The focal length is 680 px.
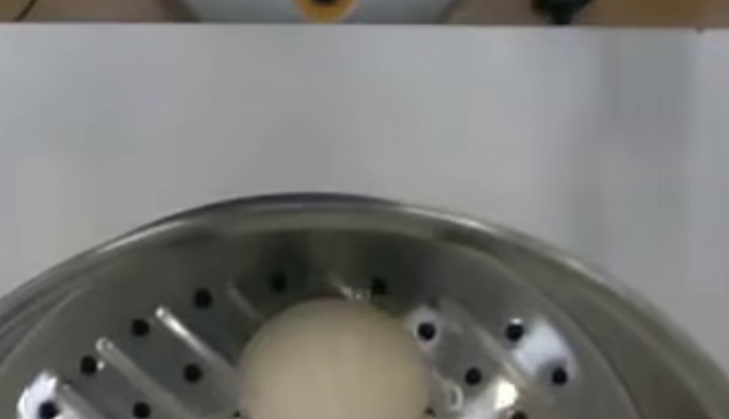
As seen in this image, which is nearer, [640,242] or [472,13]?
[640,242]

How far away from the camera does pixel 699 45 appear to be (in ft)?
1.403

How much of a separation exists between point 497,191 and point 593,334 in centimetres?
18.1

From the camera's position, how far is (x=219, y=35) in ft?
1.246

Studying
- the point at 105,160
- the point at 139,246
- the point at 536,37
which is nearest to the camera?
the point at 139,246

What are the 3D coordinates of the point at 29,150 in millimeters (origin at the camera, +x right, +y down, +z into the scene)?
(-185, -33, 362)

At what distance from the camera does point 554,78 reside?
0.413 meters

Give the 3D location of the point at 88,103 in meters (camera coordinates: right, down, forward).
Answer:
(-0.153, -0.058, 0.368)

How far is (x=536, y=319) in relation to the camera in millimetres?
241

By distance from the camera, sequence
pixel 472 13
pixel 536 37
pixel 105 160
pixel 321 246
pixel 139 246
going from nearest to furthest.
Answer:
pixel 139 246 < pixel 321 246 < pixel 105 160 < pixel 536 37 < pixel 472 13

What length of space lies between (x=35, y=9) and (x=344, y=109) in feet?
2.871

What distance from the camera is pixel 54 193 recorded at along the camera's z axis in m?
0.364

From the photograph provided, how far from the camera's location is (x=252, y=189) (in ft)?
1.255

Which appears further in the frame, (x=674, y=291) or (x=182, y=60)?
(x=674, y=291)

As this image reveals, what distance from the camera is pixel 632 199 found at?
0.420 meters

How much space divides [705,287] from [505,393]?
23.9 centimetres

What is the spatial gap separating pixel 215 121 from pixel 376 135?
0.092m

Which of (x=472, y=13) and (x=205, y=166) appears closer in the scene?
(x=205, y=166)

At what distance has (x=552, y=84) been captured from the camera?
413 mm

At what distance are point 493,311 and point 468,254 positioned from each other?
0.079 feet

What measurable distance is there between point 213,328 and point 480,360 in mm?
98

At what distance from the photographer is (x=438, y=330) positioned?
0.244 meters

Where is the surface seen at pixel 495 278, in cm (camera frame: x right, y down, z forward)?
(4.5, 2.5, 23.8)
